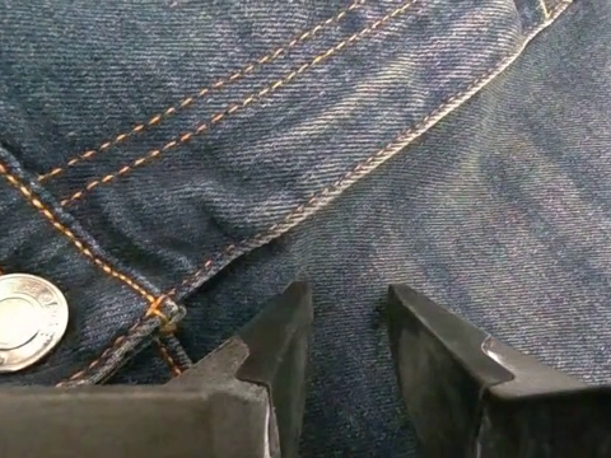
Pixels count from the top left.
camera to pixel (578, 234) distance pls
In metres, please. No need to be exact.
0.13 meters
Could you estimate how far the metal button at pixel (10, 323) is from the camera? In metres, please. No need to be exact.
0.09 meters
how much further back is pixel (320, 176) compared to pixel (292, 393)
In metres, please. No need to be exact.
0.03 meters
